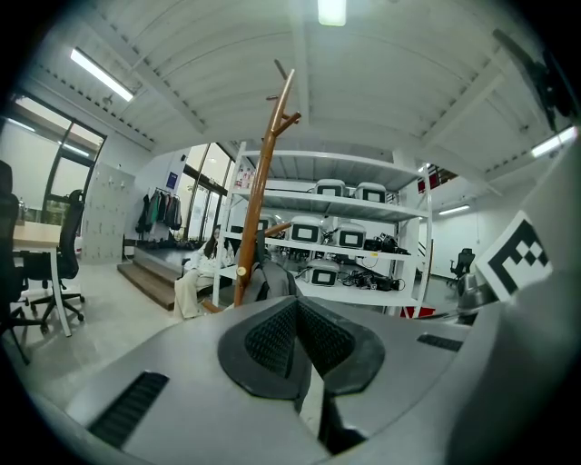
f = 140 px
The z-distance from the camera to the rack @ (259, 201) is 29.4 centimetres.
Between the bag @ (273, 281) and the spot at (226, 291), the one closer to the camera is the bag @ (273, 281).
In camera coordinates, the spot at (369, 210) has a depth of 117.0 centimetres.
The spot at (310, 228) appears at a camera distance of 116.4 centimetres.
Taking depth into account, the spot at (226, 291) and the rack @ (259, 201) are 164.6 centimetres apart.
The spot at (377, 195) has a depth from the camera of 112.5 centimetres.
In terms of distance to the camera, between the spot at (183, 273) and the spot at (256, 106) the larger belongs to the spot at (256, 106).
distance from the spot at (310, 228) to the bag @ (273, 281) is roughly 97.3 centimetres
